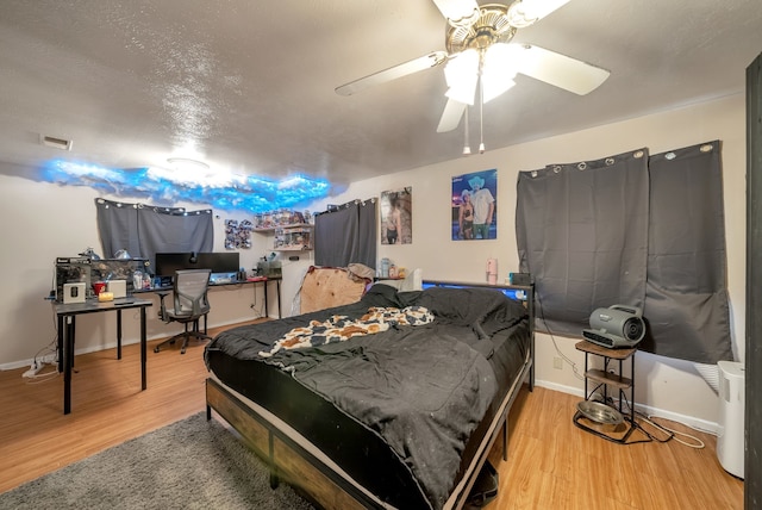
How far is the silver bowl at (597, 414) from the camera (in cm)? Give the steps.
Edges: (577, 405), (624, 421)
Physical size ≈ 36.4 cm
Size in pixels = √((624 − 577)² + (421 − 405)²) = 50 px
Focal length ≈ 280 px
Depth = focal length × physical size ÷ size in pixels = 280 × 36.4 ÷ 50 = 203.8 cm
